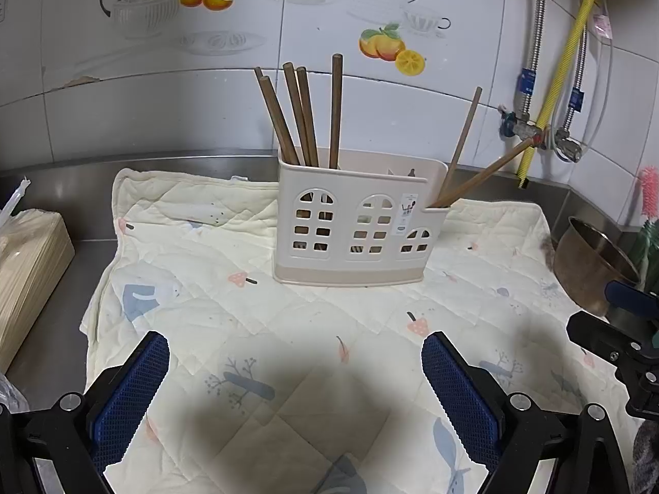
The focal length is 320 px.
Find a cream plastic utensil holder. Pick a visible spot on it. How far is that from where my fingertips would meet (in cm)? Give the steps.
Where the fingertips would meet: at (294, 328), depth ≈ 13.1 cm
Cream plastic utensil holder: at (359, 223), depth ≈ 31.6 cm
Ahead = object depth - fingertip depth = 31.6 - 13.1 = 18.5 cm
Right of the fingertips ≈ 6.5 cm
Down from the fingertips ≈ -5.8 cm
Straight-line distance = sqrt(ahead^2 + right^2 + down^2) = sqrt(18.5^2 + 6.5^2 + (-5.8)^2) = 20.4 cm
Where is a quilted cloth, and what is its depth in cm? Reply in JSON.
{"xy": [296, 420], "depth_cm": 22.5}
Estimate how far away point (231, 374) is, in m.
0.255
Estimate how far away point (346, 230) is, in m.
0.319
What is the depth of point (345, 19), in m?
0.311
